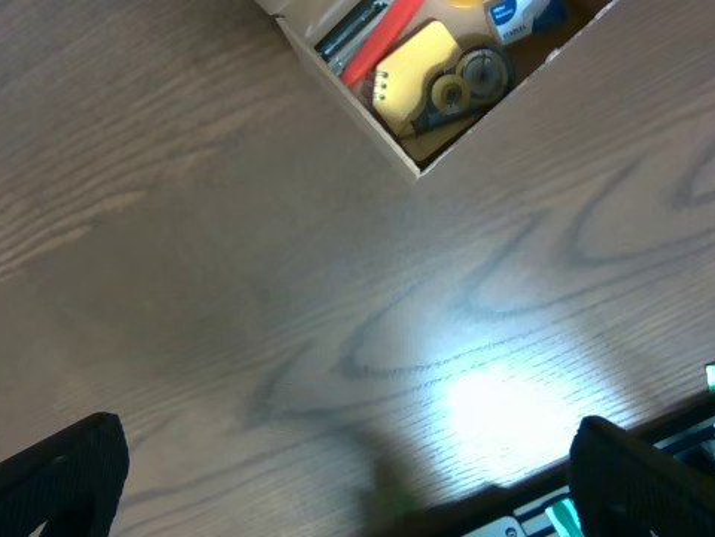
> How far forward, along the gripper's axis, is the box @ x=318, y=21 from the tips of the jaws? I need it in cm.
approximately 34 centimetres
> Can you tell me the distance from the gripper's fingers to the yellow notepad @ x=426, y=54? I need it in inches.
approximately 14 inches
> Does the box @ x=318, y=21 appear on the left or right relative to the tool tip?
left
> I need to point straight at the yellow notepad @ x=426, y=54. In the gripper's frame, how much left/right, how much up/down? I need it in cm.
6 centimetres to the right / 6 centimetres up
